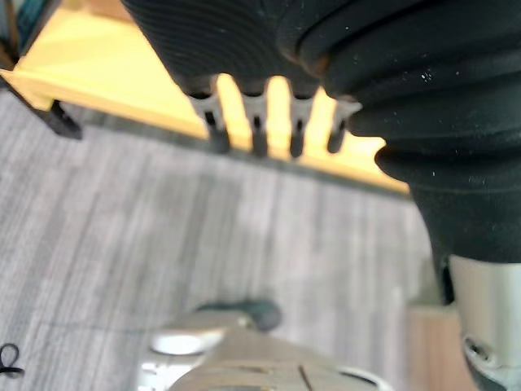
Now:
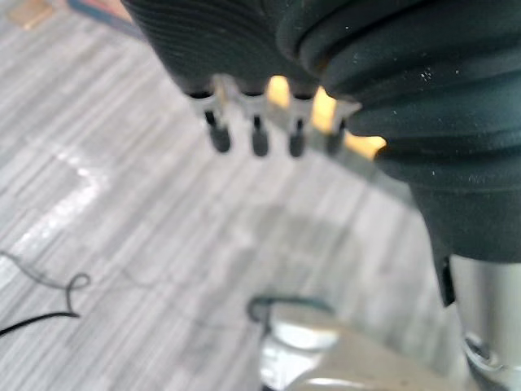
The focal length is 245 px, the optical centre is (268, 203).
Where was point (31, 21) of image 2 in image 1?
out of view
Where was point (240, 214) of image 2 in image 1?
[178, 242]
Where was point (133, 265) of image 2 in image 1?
[73, 342]
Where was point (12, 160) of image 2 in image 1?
out of view
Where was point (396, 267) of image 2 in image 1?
[340, 240]
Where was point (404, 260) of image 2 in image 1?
[345, 230]
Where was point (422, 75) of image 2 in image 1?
on the gripper
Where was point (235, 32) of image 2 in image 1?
on the gripper
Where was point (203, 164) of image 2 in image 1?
[116, 201]
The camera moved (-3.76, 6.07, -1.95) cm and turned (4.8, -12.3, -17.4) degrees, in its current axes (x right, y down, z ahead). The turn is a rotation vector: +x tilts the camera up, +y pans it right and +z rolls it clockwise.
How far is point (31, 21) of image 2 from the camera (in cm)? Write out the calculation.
In image 1: out of view, so can't triangulate
Depth by eye ~ 74.1 cm
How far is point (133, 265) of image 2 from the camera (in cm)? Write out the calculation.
In image 1: (73, 342)
Lens distortion: small
Without the rotation = (73, 342) rotated by (-4.8, 12.3, 17.4) degrees = (111, 296)
Disparity in y = 296 - 265 = 31 px
Pixels from centre = 296 - 203 = 93 px
Depth = (focal length * move down - pixels from centre * move ahead) / disparity = (245 * 6.07 - 93 * (-1.95)) / 31 = (1487.15 - (-181.35)) / 31 = 1668.5 / 31 = 53.8 cm
